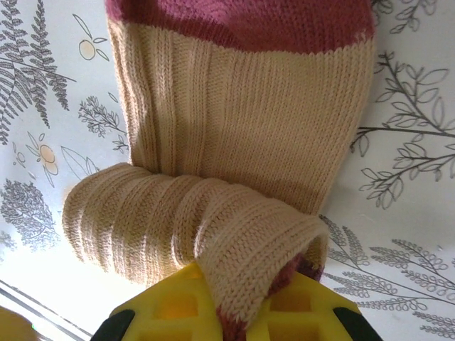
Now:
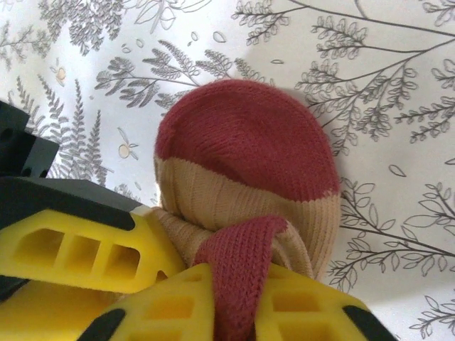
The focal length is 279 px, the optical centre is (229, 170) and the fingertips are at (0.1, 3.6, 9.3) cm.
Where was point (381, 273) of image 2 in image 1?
[434, 182]
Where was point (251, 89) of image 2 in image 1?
out of view
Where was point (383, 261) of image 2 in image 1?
[440, 168]
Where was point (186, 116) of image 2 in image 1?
out of view
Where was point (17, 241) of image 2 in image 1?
out of view
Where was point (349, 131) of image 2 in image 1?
out of view
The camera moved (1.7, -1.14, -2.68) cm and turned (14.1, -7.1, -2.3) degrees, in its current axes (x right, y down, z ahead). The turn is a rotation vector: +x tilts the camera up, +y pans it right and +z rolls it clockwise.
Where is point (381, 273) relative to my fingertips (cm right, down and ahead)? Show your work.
In image 1: (434, 182)
Lens distortion: small
Without the rotation = (434, 182) rotated by (-14.1, 7.1, 2.3) degrees = (503, 269)
Disparity in x = 503 - 381 = 122 px
Pixels from centre = 503 - 229 = 274 px
Depth = (focal length · move right - pixels from centre · move ahead) / disparity = (279 · 1.7 - 274 · (-2.68)) / 122 = (474.3 - (-734.32)) / 122 = 1208.62 / 122 = 9.9 cm
Right of the camera = (x - centre x) · depth / focal length = (381 - 229) · 9.9 / 279 = 5.4 cm
Down from the camera = (y - centre y) · depth / focal length = (273 - 170) · 9.9 / 279 = 3.7 cm
Offset = (right, down, depth) - fingertips = (5.4, 3.7, 9.9) - (0.1, 3.6, 9.3) = (5.3, 0.1, 0.6) cm
Between the fingers? no
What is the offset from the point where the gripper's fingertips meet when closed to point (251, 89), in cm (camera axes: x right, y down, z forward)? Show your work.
In image 1: out of view, so can't triangulate
Estimated depth ≈ 10.0 cm
Right of the camera = (x - centre x) · depth / focal length = (251 - 229) · 10.0 / 279 = 0.8 cm
Down from the camera = (y - centre y) · depth / focal length = (89 - 170) · 10.0 / 279 = -2.9 cm
Offset = (right, down, depth) - fingertips = (0.8, -2.9, 10.0) - (0.1, 3.6, 9.3) = (0.7, -6.5, 0.7) cm
Between the fingers? no
